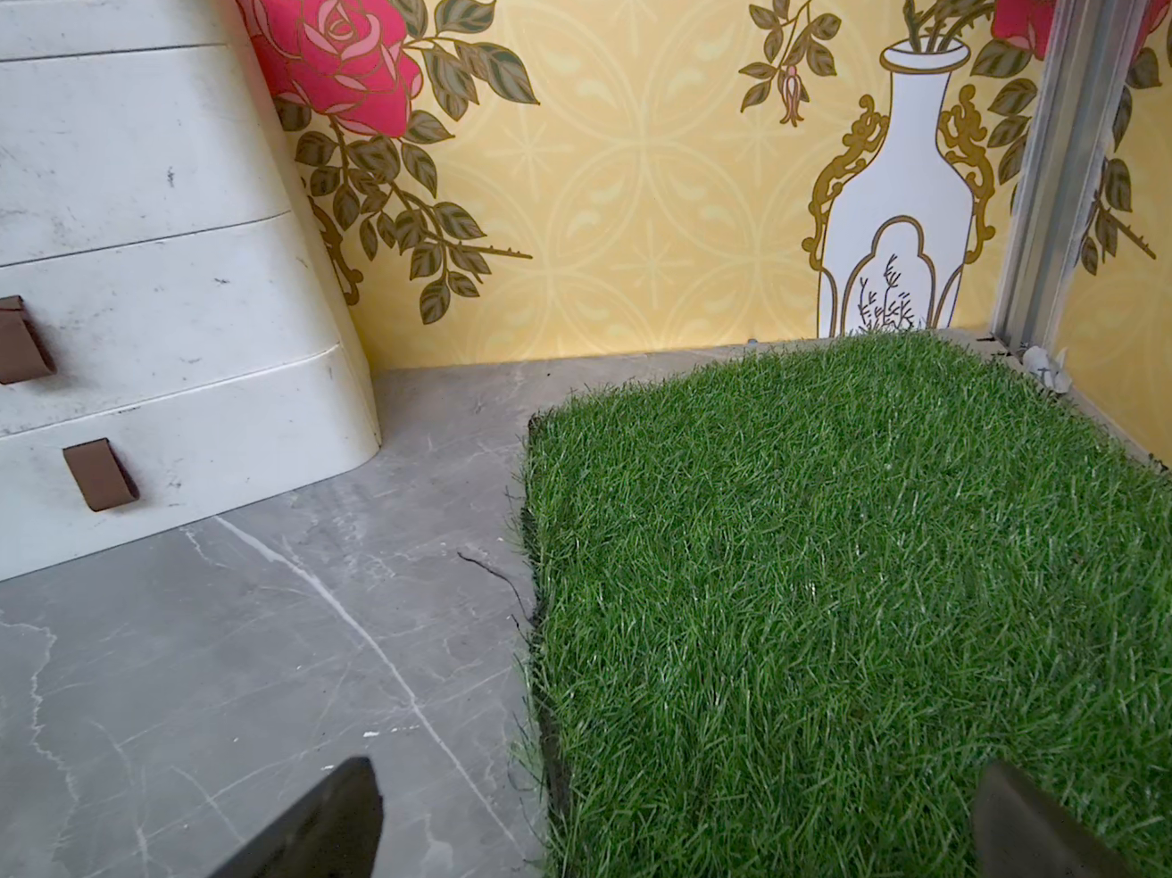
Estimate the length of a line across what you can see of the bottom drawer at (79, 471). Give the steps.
True size ≈ 7.5 cm
Opposite edges: (67, 421), (99, 548)
Size in the image = √((99 − 67)² + (548 − 421)²) = 131 px
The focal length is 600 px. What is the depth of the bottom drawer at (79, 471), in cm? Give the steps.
Distance from the camera = focal length × true size / size in the image = 600 × 7.5 / 131 = 34.4 cm
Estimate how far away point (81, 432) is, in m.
0.337
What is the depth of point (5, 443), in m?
0.324
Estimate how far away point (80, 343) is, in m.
0.323
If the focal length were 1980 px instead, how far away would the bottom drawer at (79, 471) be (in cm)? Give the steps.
Distance from the camera = focal length × true size / size in the image = 1980 × 7.5 / 131 = 113.4 cm
